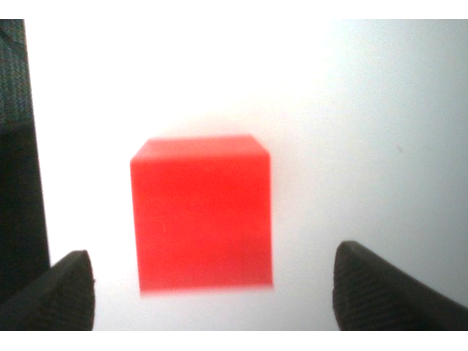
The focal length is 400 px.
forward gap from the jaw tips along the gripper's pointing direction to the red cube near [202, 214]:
2.6 cm
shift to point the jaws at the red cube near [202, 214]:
left 0.4 cm; up 0.9 cm
